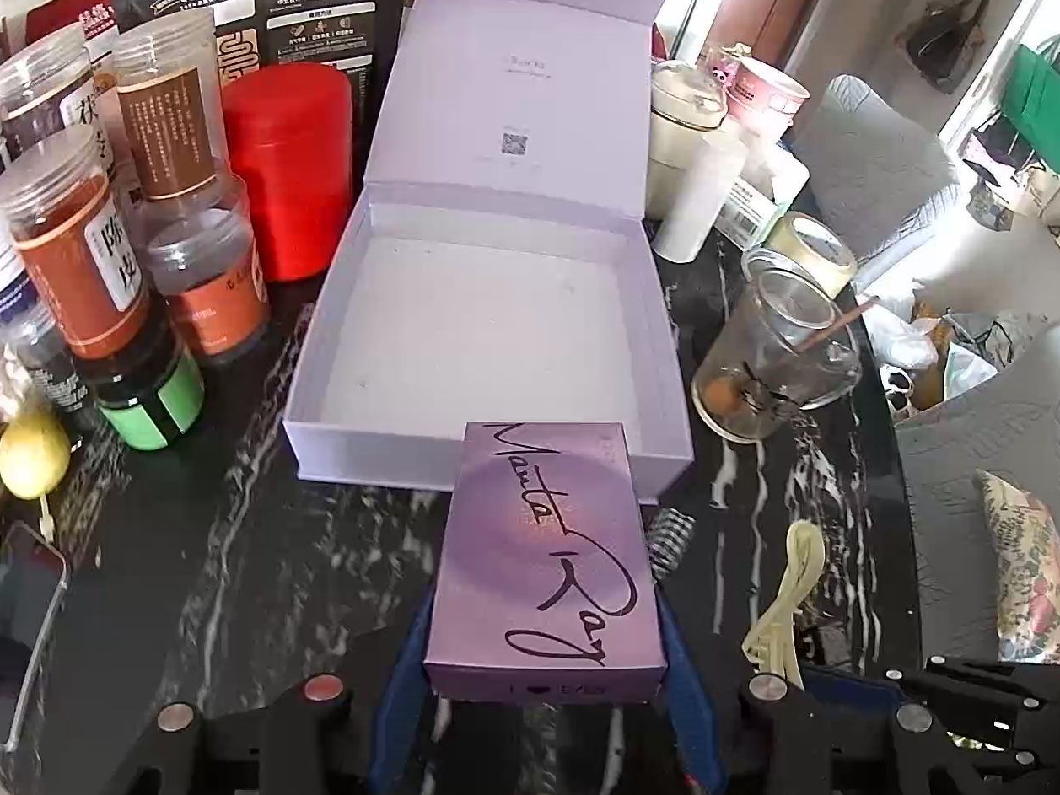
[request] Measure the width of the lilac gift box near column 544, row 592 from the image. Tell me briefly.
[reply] The breadth of the lilac gift box near column 544, row 592 is about 4.9 cm.
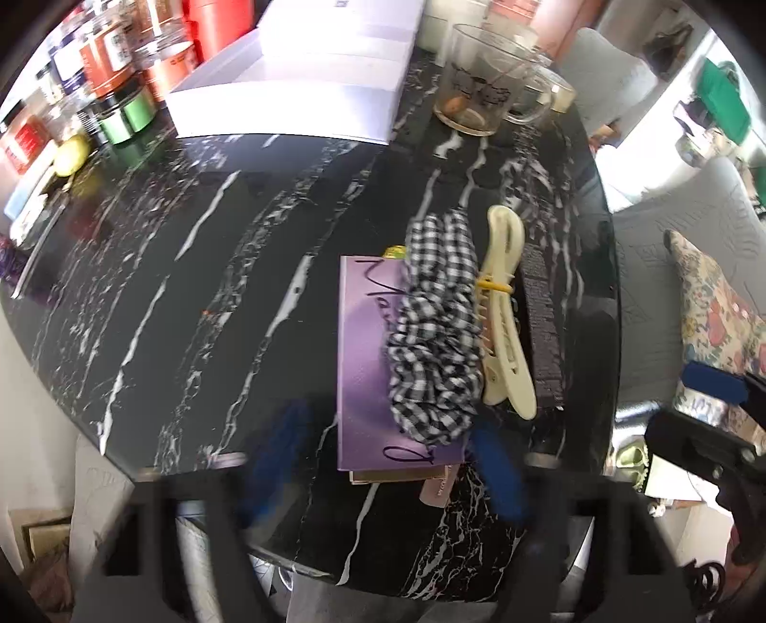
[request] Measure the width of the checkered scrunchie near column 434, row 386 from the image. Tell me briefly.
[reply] The breadth of the checkered scrunchie near column 434, row 386 is about 2.9 cm.
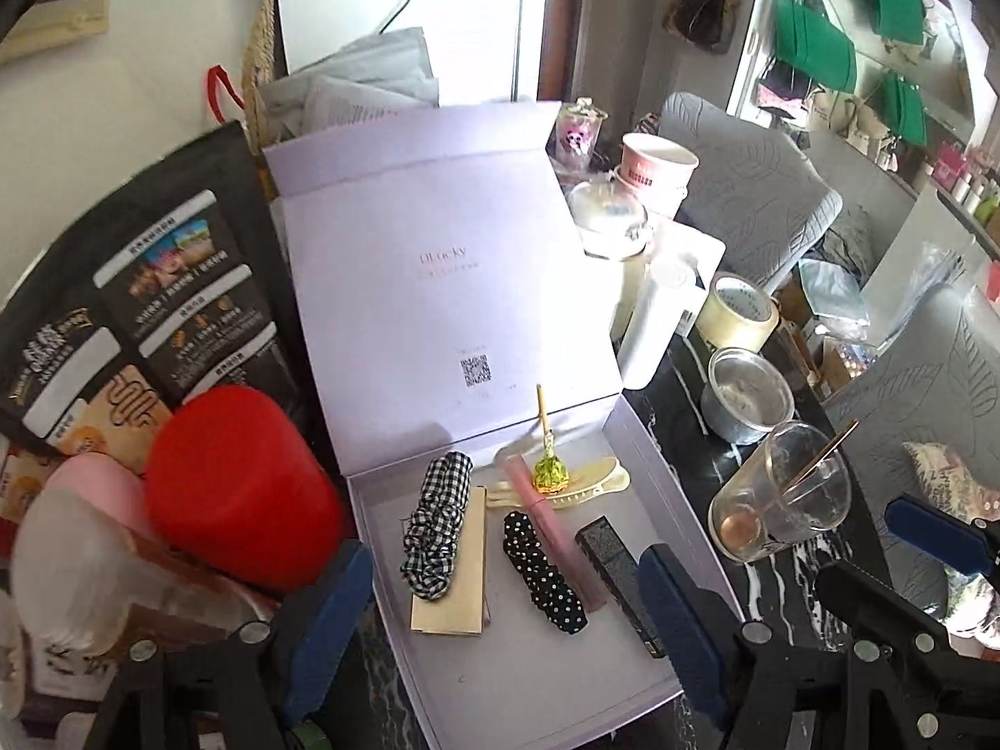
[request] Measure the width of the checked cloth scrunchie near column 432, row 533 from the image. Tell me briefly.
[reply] The breadth of the checked cloth scrunchie near column 432, row 533 is about 3.1 cm.
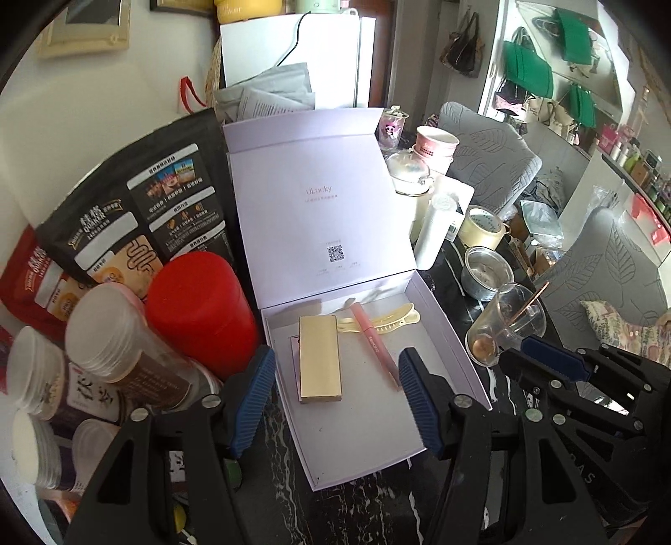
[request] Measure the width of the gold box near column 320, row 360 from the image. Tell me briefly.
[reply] The breadth of the gold box near column 320, row 360 is about 4.4 cm.
